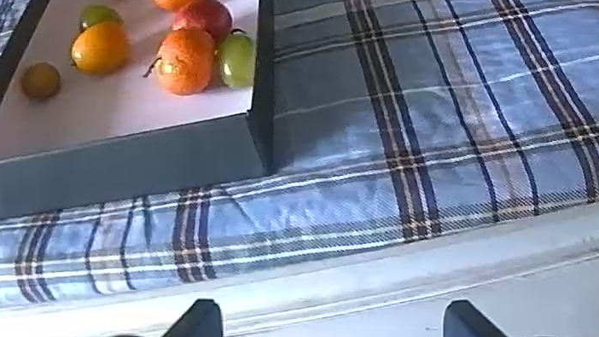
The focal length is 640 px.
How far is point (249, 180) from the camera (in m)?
0.306
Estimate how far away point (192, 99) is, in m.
0.357
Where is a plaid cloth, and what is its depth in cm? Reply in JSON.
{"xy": [476, 64], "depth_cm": 34.1}
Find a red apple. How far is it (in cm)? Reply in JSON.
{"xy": [206, 14], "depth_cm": 36.9}
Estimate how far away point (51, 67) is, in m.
0.385
